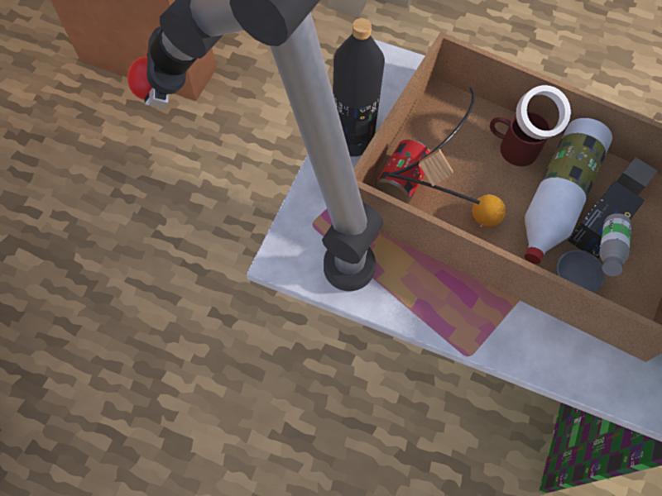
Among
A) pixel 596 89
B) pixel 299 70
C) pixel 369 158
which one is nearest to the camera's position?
pixel 299 70

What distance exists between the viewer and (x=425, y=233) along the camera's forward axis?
1120mm

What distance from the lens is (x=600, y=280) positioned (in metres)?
1.15

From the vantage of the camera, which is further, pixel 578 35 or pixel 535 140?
pixel 578 35

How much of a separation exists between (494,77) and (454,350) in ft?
1.84

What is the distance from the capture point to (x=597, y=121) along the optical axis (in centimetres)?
121.1

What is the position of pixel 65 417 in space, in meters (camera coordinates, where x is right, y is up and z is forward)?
(-0.754, -0.481, 1.797)

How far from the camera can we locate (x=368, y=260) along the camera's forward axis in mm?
1138

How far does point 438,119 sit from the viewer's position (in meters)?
1.31

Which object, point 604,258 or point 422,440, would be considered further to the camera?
point 422,440

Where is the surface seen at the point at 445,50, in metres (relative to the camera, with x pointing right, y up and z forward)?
(0.232, 0.401, 1.280)

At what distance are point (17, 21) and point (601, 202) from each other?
226.4 cm

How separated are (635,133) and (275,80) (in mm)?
1425

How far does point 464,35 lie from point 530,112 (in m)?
1.34

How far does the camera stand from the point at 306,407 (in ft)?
5.97

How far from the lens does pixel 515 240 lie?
1197 mm

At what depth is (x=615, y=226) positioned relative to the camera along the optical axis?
106.9 cm
